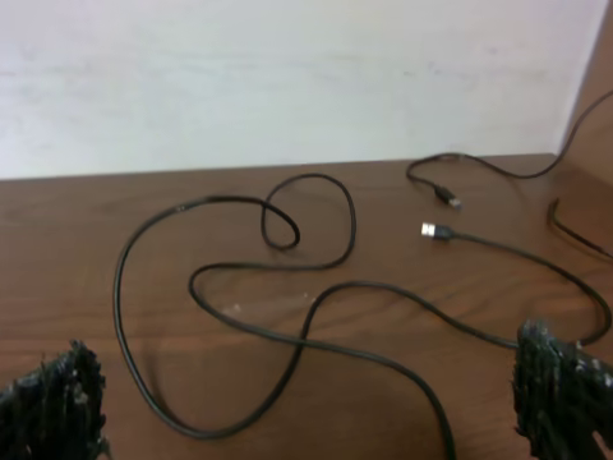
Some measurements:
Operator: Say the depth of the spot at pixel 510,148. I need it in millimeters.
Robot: About 677 mm
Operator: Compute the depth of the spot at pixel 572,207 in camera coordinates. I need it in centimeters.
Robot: About 53.1 cm
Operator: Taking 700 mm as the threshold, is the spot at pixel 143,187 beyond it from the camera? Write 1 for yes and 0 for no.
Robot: 0
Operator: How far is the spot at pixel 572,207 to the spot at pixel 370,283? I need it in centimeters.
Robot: About 32.4 cm
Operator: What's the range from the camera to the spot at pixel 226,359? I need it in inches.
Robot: About 12.1 in
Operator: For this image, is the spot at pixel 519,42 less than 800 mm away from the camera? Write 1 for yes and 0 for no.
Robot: 1
